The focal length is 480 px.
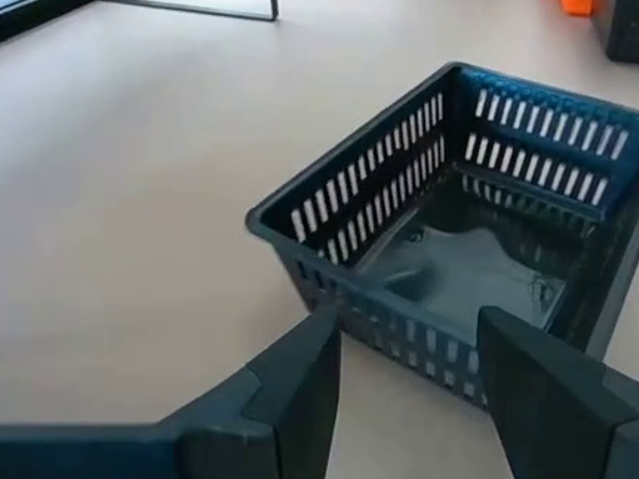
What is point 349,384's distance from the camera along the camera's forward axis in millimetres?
182

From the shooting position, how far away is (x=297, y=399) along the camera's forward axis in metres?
0.066

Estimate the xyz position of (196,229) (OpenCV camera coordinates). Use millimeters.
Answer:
(-62, -5, 252)

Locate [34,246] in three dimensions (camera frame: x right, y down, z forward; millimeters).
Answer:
(-139, 4, 250)

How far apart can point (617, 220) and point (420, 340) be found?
0.400 feet

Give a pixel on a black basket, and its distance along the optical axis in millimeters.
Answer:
[484,224], 237 millimeters

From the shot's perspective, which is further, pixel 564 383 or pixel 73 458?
pixel 564 383

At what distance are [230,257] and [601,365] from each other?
187 millimetres

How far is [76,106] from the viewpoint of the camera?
354 millimetres

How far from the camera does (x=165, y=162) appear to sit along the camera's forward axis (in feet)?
0.976

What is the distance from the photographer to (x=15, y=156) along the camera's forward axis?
0.311 m

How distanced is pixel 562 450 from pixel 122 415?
160 mm

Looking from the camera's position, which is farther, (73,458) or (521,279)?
(521,279)

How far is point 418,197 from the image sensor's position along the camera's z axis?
249mm

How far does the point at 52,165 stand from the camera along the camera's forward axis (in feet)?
0.987

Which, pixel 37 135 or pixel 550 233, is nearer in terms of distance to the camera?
pixel 550 233

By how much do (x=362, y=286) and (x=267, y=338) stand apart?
0.234ft

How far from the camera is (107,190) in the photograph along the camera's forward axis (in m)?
0.281
